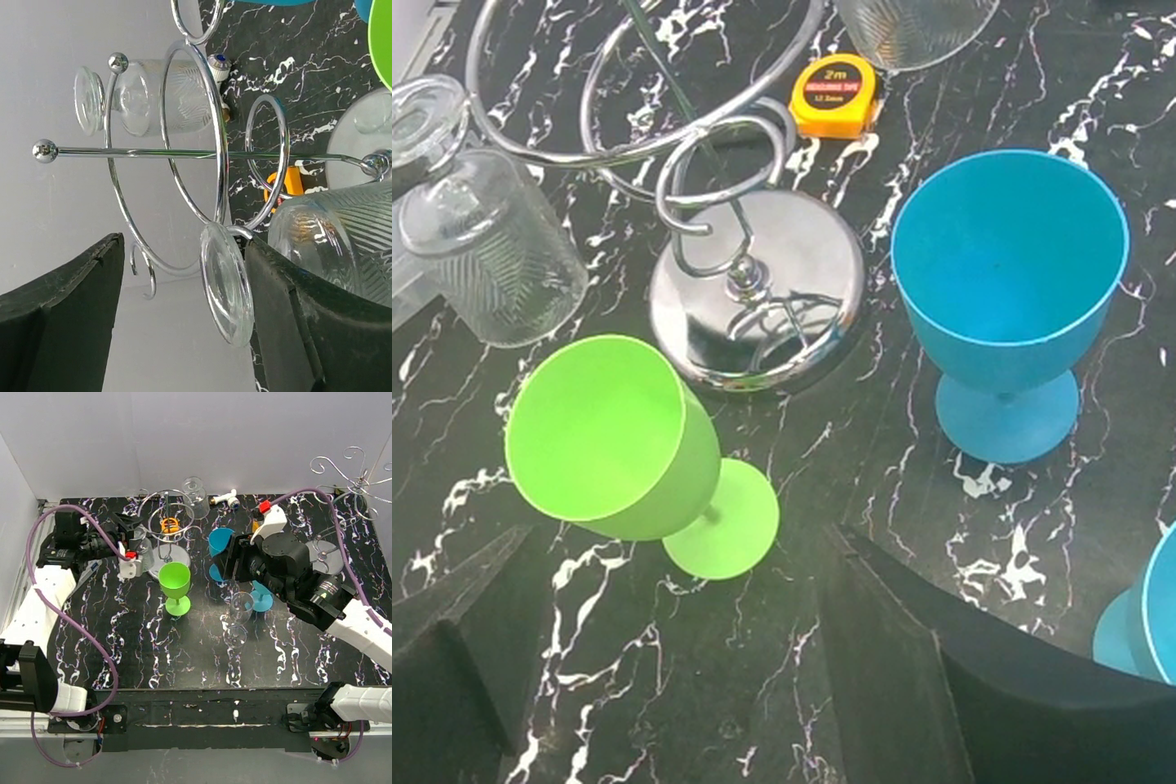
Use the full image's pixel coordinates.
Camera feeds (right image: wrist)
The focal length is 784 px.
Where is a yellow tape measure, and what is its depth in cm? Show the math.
Pixel: (834, 94)
Edges: (828, 137), (838, 55)
Size in pixels = √((838 − 828)² + (137 − 55)²) = 83 px
Physical size ≈ 5.8 cm
Distance from the camera = focal length × physical size ÷ size in pixels = 784 × 5.8 ÷ 83 = 54.8 cm
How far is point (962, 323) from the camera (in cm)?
37.7
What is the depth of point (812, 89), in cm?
52.9
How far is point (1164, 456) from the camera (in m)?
0.40
